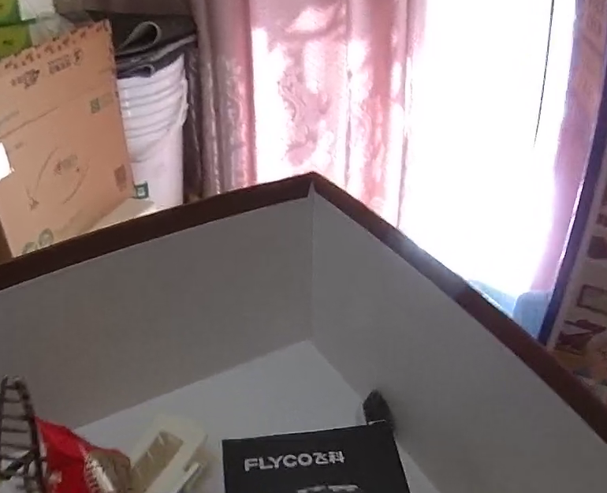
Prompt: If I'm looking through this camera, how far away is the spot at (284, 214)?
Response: Approximately 30.3 cm.

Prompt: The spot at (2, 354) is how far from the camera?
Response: It's about 25.0 cm away.

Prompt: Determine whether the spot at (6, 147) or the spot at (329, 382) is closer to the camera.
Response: The spot at (329, 382) is closer to the camera.

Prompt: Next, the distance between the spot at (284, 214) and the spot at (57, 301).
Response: 12.1 cm

